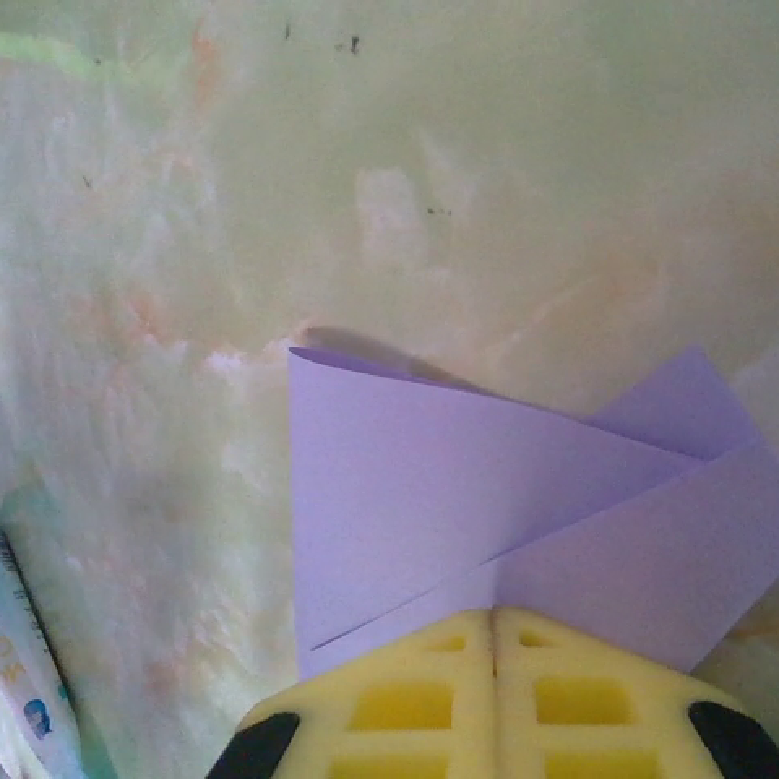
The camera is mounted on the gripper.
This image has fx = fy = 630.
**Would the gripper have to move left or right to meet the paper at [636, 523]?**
Should be right.

